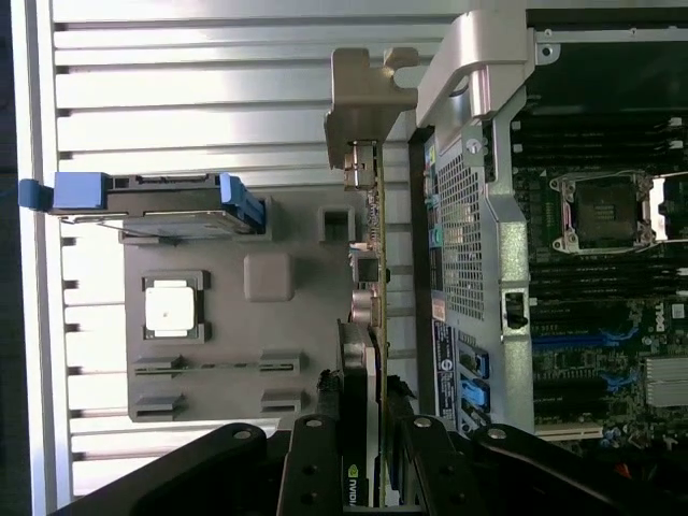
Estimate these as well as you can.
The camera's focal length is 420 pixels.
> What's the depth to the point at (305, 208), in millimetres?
396 mm or so.
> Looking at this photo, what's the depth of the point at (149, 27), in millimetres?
That's 399 mm.
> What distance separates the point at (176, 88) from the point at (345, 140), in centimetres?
Looks like 32.3 cm.
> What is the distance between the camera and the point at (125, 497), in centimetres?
7.6 cm, roughly.
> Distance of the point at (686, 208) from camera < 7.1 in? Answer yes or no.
no
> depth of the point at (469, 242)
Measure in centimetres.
28.1 cm or so.
